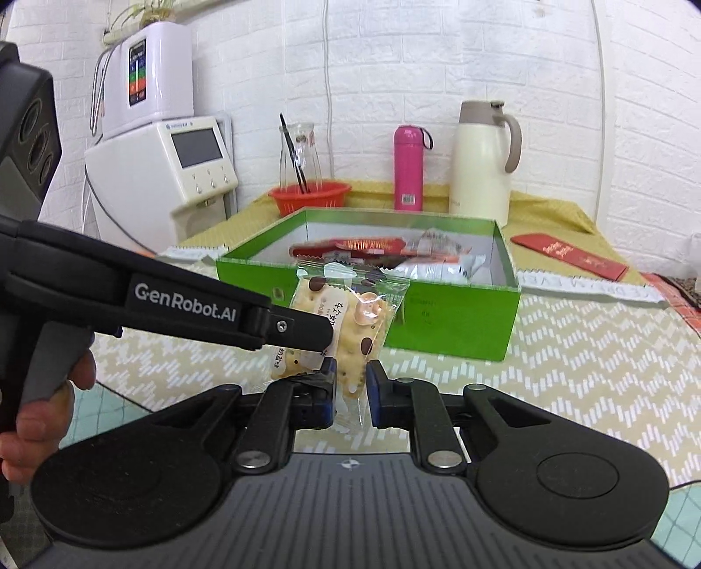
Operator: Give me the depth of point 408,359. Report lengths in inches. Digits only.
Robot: 10.5
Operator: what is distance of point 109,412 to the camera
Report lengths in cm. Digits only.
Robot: 20.3
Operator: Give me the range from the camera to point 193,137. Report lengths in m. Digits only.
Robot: 0.692
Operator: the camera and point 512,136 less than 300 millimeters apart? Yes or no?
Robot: No
